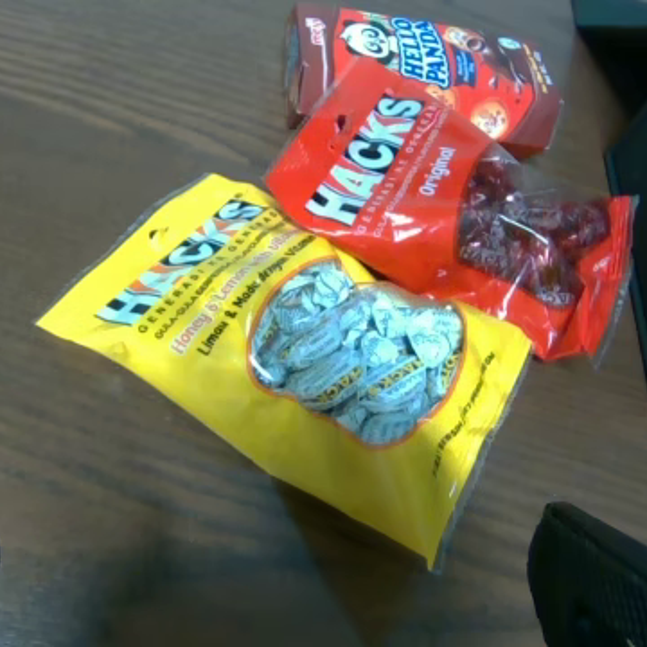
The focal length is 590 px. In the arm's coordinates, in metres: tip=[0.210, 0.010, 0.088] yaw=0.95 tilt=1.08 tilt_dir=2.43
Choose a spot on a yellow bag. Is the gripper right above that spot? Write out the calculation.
Yellow bag: pixel (349, 378)
Spot straight below the gripper: (200, 624)
Gap right in the picture ≈ 0.041 m
Gap up in the picture ≈ 0.067 m
Picture right, in the arm's axes = (cos(yaw), sin(yaw)) = (cos(0.95), sin(0.95)) = (0.582, 0.813)
Picture up, in the arm's axes = (-sin(yaw), cos(yaw)) = (-0.813, 0.582)
Move = gap right × picture right + gap up × picture up = 0.041 × (0.582, 0.813) + 0.067 × (-0.813, 0.582) = (-0.031, 0.072) m
New position = tip + move = (0.210, 0.010) + (-0.031, 0.072) = (0.179, 0.082) m
Distance to move = √((-0.031)² + 0.072²) = 0.078 m
Lined up (within 0.02 m)? 0.078 ≥ 0.02, so no
